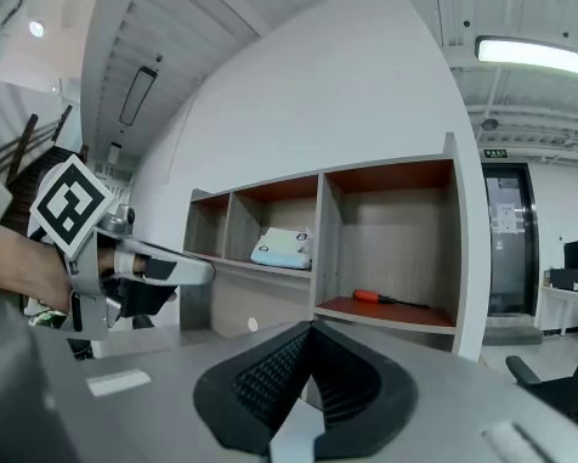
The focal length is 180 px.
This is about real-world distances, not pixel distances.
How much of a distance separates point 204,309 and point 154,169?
203.2 cm

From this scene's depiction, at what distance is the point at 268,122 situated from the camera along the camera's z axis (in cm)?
70.3

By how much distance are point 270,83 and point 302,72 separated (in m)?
0.20

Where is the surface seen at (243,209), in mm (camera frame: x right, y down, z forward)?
(-142, -68, 569)

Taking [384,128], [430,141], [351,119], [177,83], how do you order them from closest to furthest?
[430,141] < [384,128] < [351,119] < [177,83]

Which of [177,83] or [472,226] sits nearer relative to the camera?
[472,226]

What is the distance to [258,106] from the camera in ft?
2.57

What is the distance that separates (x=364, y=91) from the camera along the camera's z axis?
45.8cm

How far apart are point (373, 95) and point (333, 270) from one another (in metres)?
0.52

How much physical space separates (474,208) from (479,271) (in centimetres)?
13.2

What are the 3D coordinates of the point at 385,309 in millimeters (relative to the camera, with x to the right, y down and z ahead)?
(183, 152, 307)

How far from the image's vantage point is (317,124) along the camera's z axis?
1.794 feet

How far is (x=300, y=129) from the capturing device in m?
0.59

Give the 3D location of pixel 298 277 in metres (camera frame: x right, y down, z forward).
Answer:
(0.024, 0.127, 0.497)

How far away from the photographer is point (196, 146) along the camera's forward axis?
1159mm

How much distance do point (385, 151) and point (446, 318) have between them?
39.8 cm

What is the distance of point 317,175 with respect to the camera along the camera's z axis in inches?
14.53

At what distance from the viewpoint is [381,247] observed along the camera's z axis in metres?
0.38

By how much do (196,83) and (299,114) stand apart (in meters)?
2.11

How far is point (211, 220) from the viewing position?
795 mm

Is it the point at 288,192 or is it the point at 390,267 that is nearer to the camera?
the point at 390,267

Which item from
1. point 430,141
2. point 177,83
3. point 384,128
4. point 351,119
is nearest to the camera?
point 430,141

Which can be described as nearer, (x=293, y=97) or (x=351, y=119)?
(x=351, y=119)
